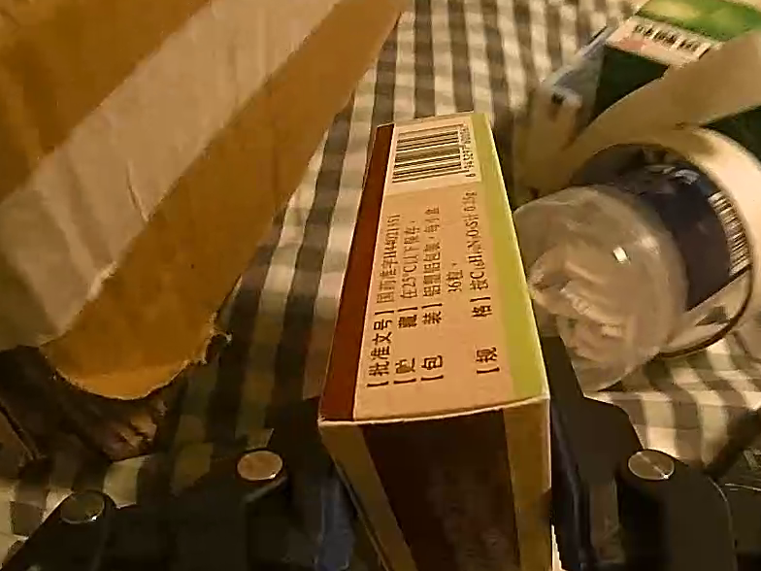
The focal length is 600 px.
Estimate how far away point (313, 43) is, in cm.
15.5
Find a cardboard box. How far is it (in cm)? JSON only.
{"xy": [433, 417], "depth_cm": 6.8}
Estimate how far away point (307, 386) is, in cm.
17.4
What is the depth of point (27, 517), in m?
0.101
